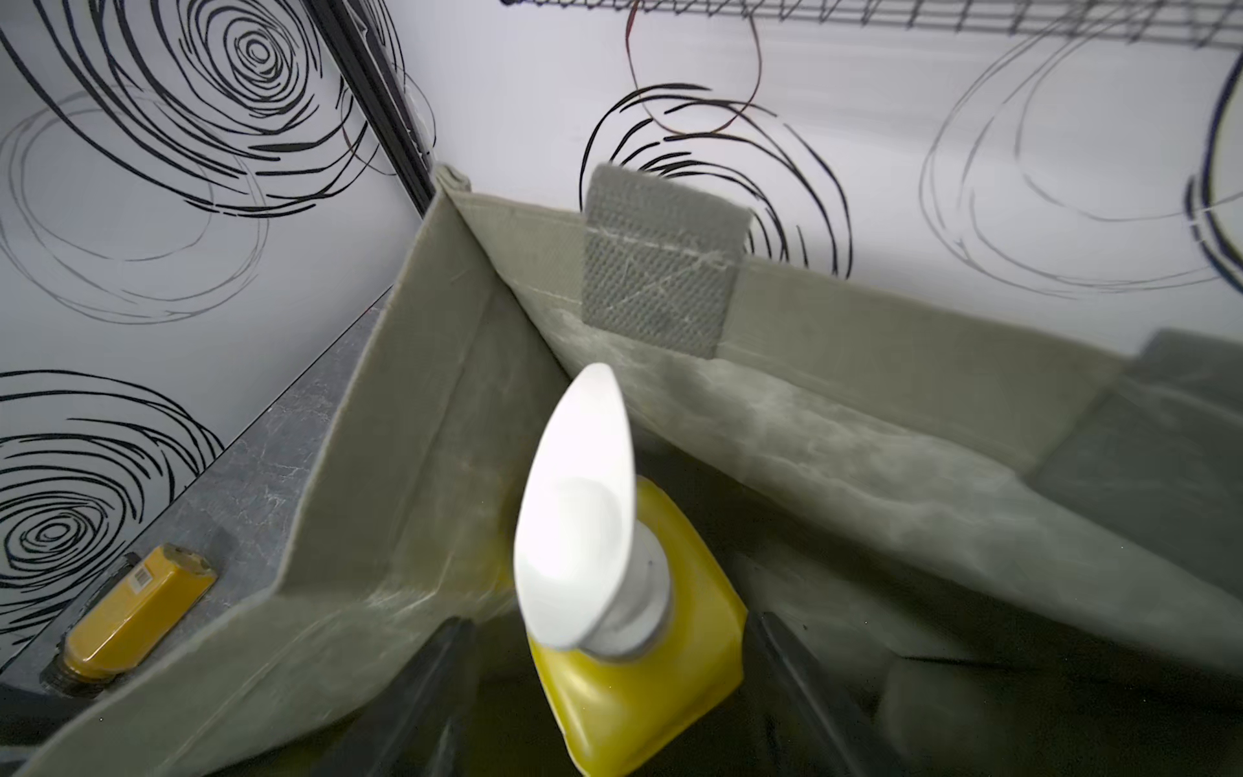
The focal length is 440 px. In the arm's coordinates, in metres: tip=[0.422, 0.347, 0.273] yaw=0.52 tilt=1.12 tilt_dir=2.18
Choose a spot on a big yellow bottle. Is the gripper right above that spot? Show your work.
Big yellow bottle: at (675, 621)
Going straight down, the gripper lands at: (611, 634)
Offset right in the image ≈ 0.013 m
Offset up in the image ≈ 0.010 m
Image right, in the arm's axes = (cos(yaw), sin(yaw)) = (cos(0.52), sin(0.52)) = (0.868, 0.497)
Image up, in the arm's axes = (-sin(yaw), cos(yaw)) = (-0.497, 0.868)
Move = offset right * image right + offset up * image up = 0.013 * (0.868, 0.497) + 0.010 * (-0.497, 0.868) = (0.006, 0.015) m
Goal = tip + move = (0.422, 0.347) + (0.006, 0.015) = (0.428, 0.362) m
Length of the move = sqrt(0.006^2 + 0.015^2) = 0.016 m
Lined up (within 0.02 m)? 0.016 < 0.02, so yes
